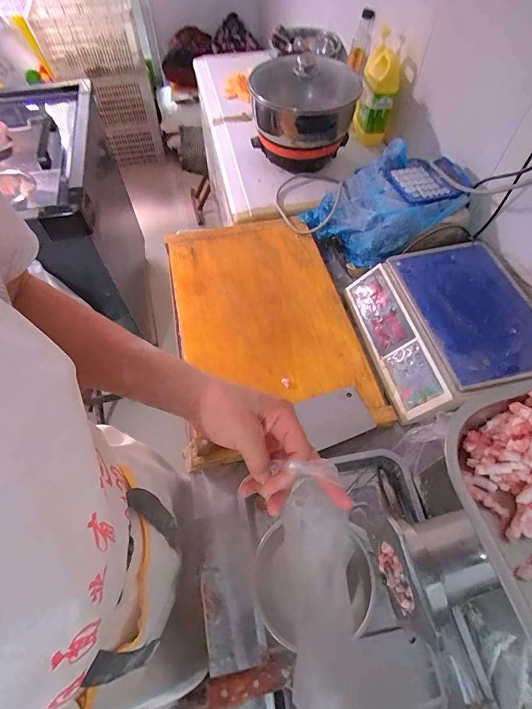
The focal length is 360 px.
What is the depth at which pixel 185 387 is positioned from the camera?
360 millimetres

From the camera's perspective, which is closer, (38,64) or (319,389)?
(319,389)

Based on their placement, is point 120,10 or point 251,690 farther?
point 120,10

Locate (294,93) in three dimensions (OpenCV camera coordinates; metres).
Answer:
(0.069, -0.627, 0.872)

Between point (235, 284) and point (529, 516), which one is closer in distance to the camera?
point (529, 516)

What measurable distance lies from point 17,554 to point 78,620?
9.5 centimetres

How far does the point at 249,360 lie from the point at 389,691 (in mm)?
541

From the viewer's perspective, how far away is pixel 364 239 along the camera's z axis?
84.7cm

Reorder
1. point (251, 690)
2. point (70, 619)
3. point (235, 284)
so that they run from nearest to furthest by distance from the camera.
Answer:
point (70, 619)
point (251, 690)
point (235, 284)

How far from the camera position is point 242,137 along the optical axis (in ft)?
3.578

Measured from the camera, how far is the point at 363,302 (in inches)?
31.74

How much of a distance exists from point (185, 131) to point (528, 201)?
1.705 meters

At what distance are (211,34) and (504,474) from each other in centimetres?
271.7

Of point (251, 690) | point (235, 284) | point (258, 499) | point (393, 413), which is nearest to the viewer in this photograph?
point (251, 690)

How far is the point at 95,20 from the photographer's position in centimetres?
194.5

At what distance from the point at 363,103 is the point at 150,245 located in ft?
4.535

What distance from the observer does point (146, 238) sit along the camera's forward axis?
2.046m

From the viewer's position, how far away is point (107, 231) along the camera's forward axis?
2058 mm

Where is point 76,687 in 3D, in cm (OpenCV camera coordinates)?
(-13.3, 23.4, 25.5)

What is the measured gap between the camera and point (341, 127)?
94.2 centimetres

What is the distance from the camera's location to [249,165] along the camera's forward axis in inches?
41.99

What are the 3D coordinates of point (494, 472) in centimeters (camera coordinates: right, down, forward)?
(16.8, 8.7, 26.7)

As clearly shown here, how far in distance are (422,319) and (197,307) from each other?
0.465 metres
